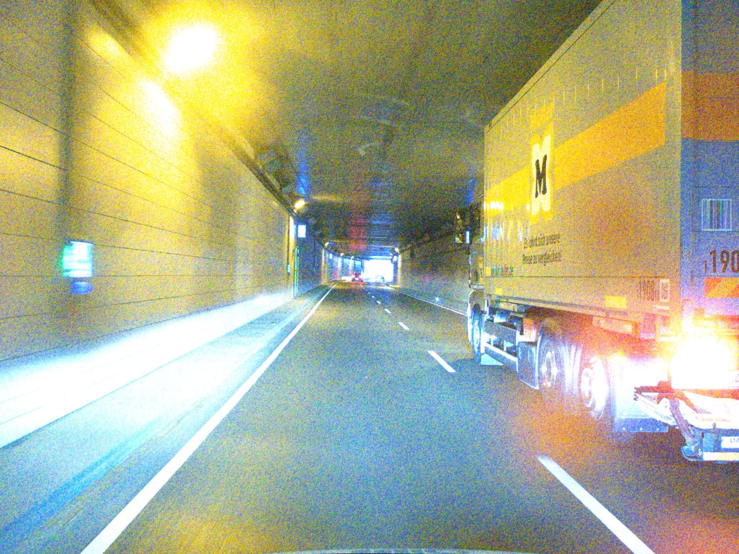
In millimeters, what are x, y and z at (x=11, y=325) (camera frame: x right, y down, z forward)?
(-2661, 343, 5557)

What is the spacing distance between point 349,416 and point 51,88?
14.2 feet

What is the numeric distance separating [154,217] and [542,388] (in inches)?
211

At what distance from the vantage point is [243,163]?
1734 cm

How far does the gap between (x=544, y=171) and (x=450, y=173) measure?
15469 millimetres

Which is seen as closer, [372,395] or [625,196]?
[625,196]

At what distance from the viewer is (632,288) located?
20.1 feet

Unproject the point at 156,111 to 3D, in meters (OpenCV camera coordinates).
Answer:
(-2.71, -2.00, 9.48)

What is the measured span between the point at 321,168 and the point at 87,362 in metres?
16.9

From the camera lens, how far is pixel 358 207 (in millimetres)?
37774

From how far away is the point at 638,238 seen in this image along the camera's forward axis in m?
6.05

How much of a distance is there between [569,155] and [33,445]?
571 centimetres

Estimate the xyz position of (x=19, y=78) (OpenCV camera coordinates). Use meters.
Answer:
(-2.59, -1.41, 5.53)

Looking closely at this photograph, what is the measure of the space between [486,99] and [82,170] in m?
8.68

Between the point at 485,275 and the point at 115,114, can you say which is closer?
the point at 115,114

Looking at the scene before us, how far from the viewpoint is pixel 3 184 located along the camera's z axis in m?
5.37

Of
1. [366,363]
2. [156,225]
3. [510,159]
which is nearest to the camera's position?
[156,225]

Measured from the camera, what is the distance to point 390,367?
1261 centimetres

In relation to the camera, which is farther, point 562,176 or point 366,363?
point 366,363

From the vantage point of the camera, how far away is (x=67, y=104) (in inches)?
258

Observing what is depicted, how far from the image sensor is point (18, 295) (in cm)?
562

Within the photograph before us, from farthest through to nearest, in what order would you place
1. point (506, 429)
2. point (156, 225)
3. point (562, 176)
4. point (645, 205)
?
point (156, 225) → point (562, 176) → point (506, 429) → point (645, 205)

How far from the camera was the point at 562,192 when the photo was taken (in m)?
8.14
